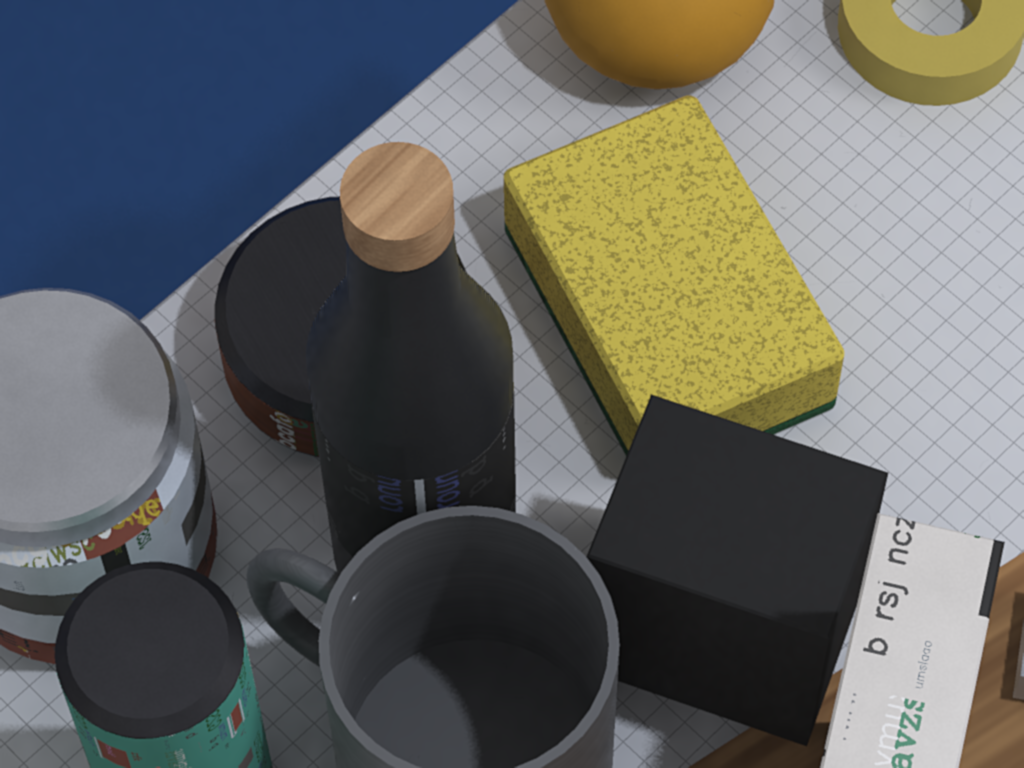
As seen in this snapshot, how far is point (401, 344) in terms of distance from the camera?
90.1 cm

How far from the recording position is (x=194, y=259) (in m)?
1.95

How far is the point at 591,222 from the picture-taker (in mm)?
1075

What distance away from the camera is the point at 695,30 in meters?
1.09

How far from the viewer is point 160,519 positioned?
0.98m

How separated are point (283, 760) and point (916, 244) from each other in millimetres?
281

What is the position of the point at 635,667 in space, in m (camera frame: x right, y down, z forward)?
(0.039, 0.089, 1.026)

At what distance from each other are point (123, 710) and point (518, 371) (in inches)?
9.59

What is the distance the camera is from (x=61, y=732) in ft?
3.40

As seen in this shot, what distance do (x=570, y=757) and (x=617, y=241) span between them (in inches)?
8.17

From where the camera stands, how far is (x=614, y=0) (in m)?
1.09

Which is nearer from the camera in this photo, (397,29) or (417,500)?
(417,500)

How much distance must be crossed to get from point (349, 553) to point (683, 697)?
0.12 metres

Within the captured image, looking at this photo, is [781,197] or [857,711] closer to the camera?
[857,711]

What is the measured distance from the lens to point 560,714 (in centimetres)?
103.3

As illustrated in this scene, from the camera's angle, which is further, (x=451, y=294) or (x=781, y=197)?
(x=781, y=197)

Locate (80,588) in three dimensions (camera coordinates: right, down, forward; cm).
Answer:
(-13.1, 6.2, 98.8)

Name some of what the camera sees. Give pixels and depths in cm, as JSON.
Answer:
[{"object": "mug", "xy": [456, 644], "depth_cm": 104.5}, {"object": "box", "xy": [734, 566], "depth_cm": 96.1}]
